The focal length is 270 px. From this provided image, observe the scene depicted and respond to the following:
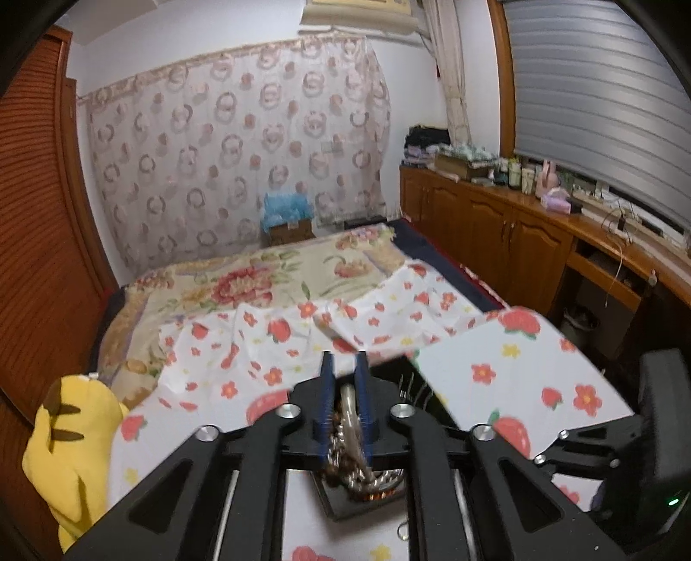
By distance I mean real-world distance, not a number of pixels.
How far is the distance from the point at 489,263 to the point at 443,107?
58.72 inches

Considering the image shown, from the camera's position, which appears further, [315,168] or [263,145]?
[315,168]

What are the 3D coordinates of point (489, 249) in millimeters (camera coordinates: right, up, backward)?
(863, 267, -1415)

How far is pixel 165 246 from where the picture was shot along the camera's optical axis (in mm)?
1680

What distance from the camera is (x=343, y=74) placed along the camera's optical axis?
1.473 m

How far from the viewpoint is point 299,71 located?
1.381m

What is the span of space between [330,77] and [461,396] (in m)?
2.088

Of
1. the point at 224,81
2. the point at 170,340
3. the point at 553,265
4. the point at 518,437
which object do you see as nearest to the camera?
the point at 518,437

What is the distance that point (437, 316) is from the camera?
74.1cm

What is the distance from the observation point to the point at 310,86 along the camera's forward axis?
1.469 meters

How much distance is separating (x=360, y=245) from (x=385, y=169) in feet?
3.704

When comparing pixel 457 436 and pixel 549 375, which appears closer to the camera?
pixel 457 436

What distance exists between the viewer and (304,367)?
0.660 m

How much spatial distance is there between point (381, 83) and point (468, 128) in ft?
2.518

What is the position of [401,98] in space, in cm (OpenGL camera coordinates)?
(45.7, 158.8, -170.1)

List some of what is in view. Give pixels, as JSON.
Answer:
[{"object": "small ring", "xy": [402, 530]}]

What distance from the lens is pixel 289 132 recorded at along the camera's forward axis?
5.337 ft

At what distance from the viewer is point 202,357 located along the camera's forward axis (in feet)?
2.231
